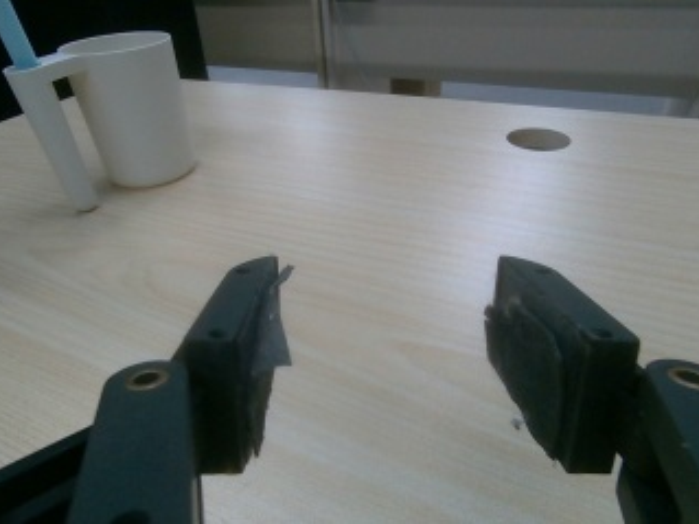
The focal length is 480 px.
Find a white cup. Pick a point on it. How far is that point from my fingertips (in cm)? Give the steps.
Where the fingertips would meet: pixel (380, 288), depth ~ 11.2 cm
White cup: pixel (117, 66), depth ~ 29.9 cm
Ahead = object depth - fingertip depth = 29.9 - 11.2 = 18.7 cm
Right of the fingertips ~ -15.2 cm
Down from the fingertips ~ -12.9 cm
Distance = sqrt(ahead**2 + right**2 + down**2) = sqrt(18.7**2 + (-15.2)**2 + (-12.9)**2) = 27.3 cm
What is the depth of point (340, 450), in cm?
17.4
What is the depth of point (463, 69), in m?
1.476
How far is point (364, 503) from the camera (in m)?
0.157
